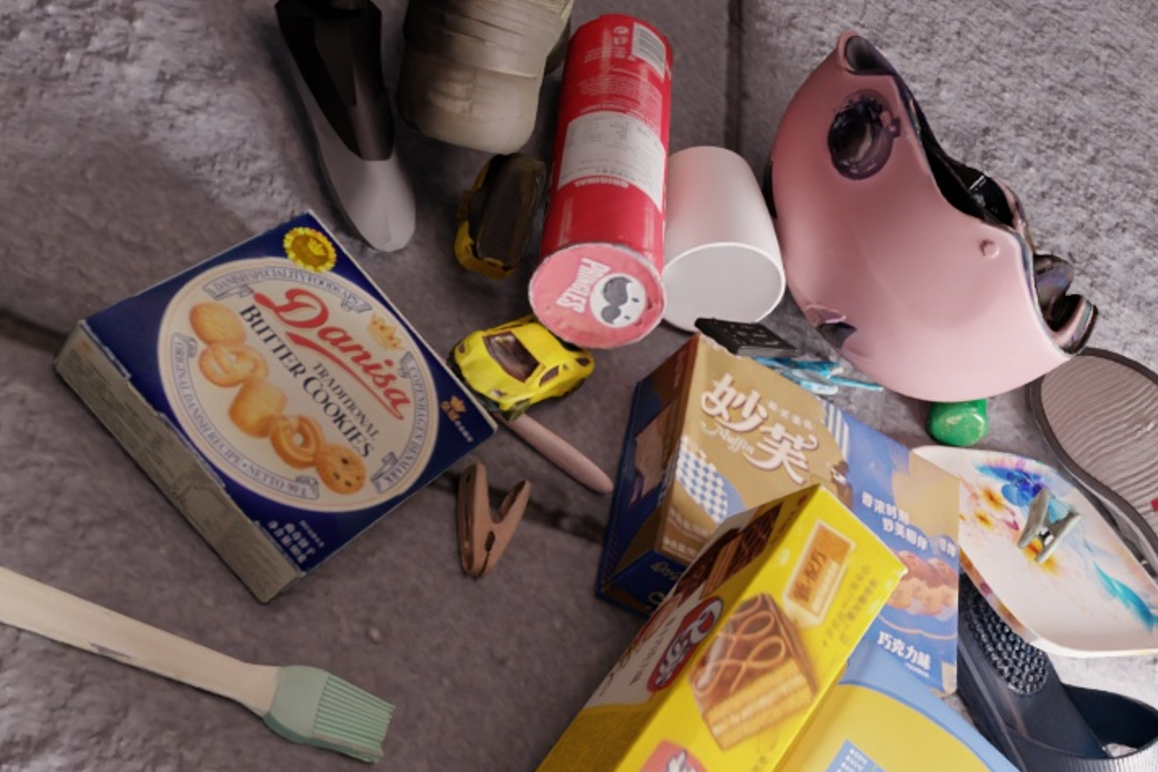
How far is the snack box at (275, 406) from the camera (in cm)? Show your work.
Edge pixels: (168, 277), (381, 518)
Actual size across the line of sight ~ 15.2 cm
Apparent size = sqrt((381 - 168)**2 + (518 - 277)**2) = 322 px
Focal length ~ 1490 px
Depth = focal length * actual size / apparent size = 1490 * 15.2 / 322 = 70.3 cm
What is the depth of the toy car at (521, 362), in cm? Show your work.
Edge pixels: (480, 399), (587, 350)
Actual size across the line of sight ~ 6.3 cm
Apparent size = sqrt((587 - 480)**2 + (399 - 350)**2) = 118 px
Depth = focal length * actual size / apparent size = 1490 * 6.3 / 118 = 79.6 cm
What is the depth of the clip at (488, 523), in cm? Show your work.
Edge pixels: (521, 481), (481, 578)
Actual size across the line of sight ~ 5.4 cm
Apparent size = sqrt((521 - 481)**2 + (578 - 481)**2) = 105 px
Depth = focal length * actual size / apparent size = 1490 * 5.4 / 105 = 76.6 cm
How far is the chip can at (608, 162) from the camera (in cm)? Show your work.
Edge pixels: (604, 14), (595, 349)
Actual size across the line of sight ~ 19.4 cm
Apparent size = sqrt((604 - 595)**2 + (349 - 14)**2) = 335 px
Depth = focal length * actual size / apparent size = 1490 * 19.4 / 335 = 86.3 cm
